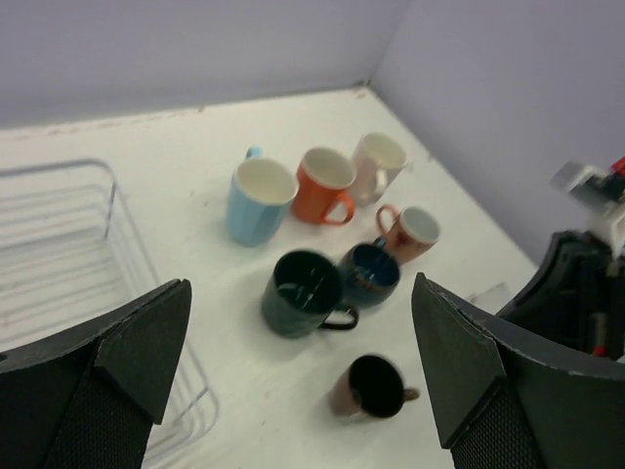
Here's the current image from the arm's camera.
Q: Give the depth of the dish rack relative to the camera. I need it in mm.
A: 451mm.
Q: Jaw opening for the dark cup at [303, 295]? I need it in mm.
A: 99mm.
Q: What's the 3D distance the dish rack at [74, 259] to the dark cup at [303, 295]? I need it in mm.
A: 284mm.
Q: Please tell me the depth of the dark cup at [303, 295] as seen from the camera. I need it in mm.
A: 517mm.
